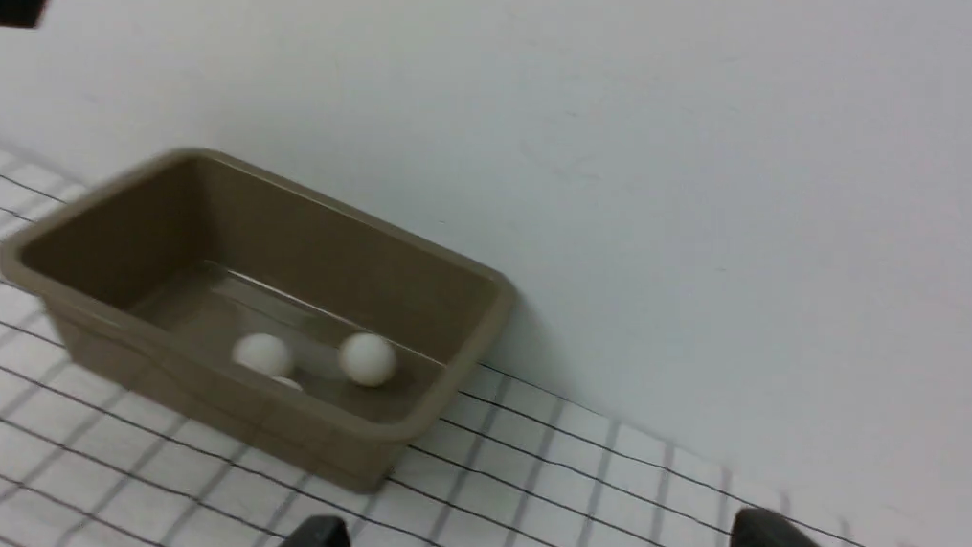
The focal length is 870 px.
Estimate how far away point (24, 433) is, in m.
0.565
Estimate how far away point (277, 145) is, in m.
0.704
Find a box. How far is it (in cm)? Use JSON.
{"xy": [204, 255], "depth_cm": 74.0}
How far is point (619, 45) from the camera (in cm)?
56.4
